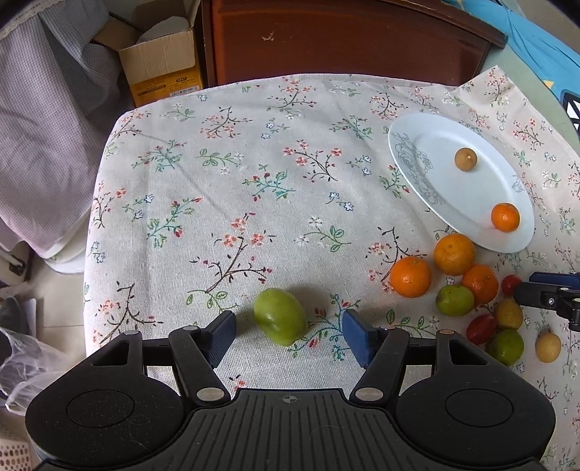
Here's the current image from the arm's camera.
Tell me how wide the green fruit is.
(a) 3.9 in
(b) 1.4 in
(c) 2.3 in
(b)
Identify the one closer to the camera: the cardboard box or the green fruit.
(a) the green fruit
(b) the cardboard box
(a)
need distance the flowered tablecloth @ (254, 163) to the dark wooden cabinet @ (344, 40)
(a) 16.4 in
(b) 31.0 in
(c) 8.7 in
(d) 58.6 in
(c)
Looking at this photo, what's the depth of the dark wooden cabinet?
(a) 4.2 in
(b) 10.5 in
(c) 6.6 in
(b)
